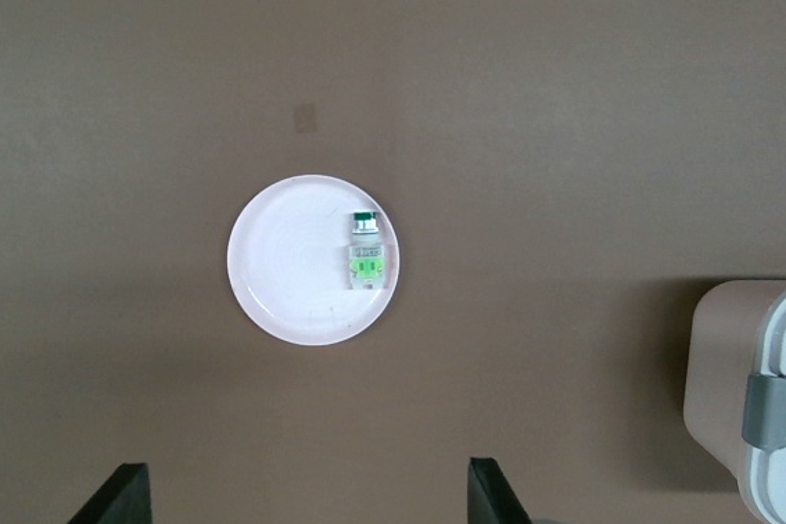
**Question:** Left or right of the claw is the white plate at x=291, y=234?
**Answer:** left

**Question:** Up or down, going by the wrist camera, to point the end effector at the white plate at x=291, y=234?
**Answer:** up

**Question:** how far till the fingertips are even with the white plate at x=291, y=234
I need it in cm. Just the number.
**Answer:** 43.0

